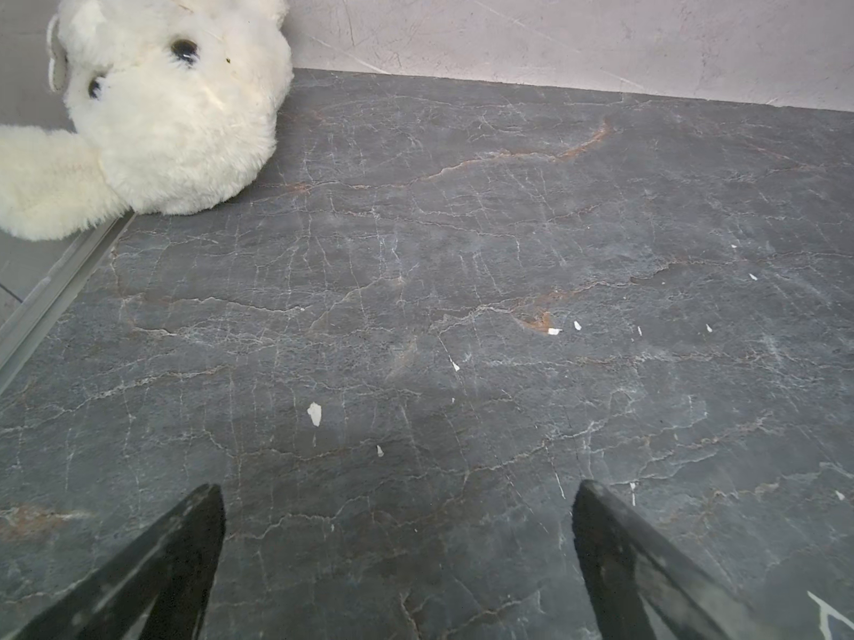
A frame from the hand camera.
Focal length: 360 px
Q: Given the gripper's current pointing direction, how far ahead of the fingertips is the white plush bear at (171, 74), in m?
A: approx. 0.151 metres
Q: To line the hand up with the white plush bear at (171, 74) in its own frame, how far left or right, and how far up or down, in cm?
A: left by 11.4 centimetres; up by 10.4 centimetres
